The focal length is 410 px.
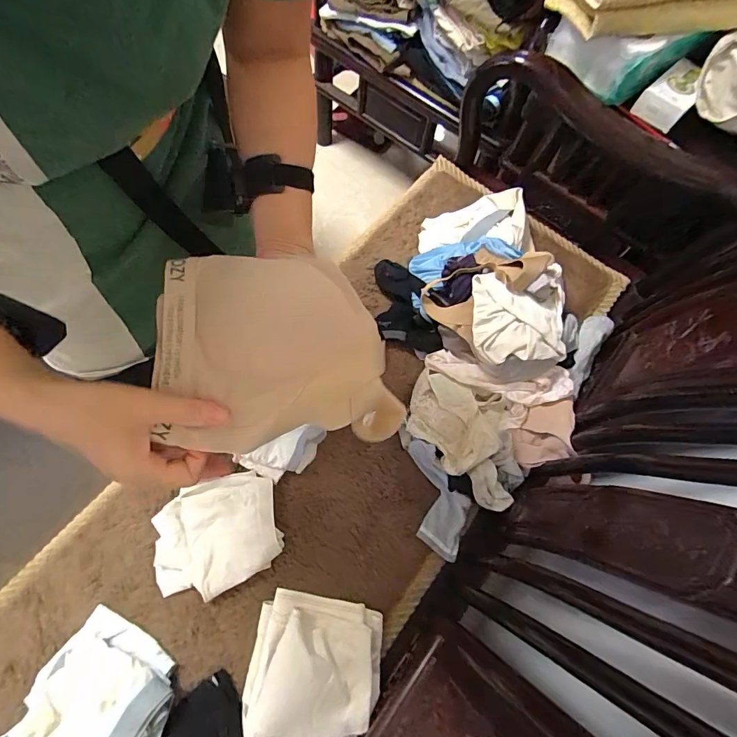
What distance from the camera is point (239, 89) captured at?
1.219 feet

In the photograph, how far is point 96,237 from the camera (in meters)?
0.434

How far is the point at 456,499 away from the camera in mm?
693

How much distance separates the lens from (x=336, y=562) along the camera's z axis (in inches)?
26.39

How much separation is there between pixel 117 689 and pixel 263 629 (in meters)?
0.197

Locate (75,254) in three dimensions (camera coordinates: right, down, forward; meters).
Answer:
(-0.327, -0.127, 0.435)

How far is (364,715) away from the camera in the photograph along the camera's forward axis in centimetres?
58.4

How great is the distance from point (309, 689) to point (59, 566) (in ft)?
1.380

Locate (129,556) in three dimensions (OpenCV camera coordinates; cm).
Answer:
(-37.8, 29.4, 63.7)

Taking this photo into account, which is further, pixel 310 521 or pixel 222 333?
pixel 310 521

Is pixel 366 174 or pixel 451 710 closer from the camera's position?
pixel 451 710

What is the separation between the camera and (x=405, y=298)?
0.818 m

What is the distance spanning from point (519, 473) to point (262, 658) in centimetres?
48.0

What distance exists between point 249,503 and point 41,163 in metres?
0.521

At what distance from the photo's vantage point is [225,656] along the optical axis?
60.9 cm

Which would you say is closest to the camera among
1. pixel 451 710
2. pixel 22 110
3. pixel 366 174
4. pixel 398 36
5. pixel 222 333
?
pixel 22 110

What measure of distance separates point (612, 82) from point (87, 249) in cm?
91.2

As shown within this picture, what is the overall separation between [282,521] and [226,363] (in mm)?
429

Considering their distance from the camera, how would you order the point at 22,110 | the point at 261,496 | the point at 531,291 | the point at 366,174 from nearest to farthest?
1. the point at 22,110
2. the point at 261,496
3. the point at 531,291
4. the point at 366,174

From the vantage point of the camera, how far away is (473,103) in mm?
865

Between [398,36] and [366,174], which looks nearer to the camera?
[398,36]

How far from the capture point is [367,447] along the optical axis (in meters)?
0.734

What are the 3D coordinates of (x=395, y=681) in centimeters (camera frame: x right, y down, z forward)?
(3.5, 44.3, 60.6)
